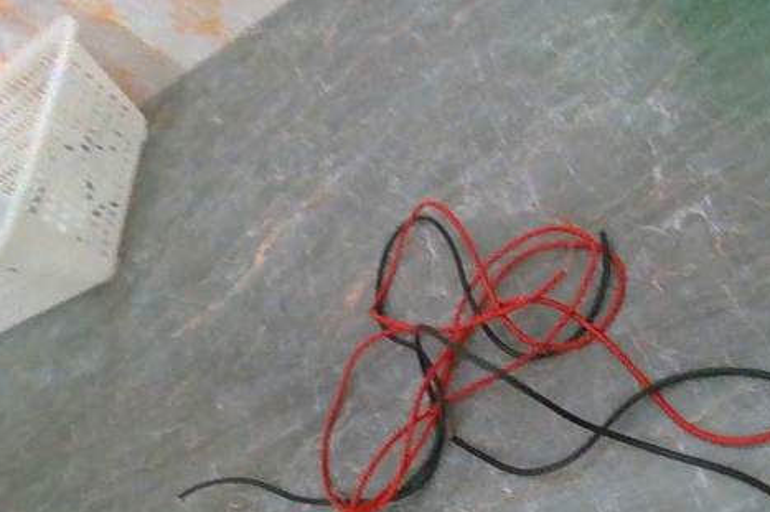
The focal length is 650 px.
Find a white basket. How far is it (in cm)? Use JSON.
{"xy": [43, 145], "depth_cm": 51.1}
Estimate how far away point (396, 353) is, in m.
0.37
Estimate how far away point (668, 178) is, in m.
0.31
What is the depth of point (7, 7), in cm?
58.4
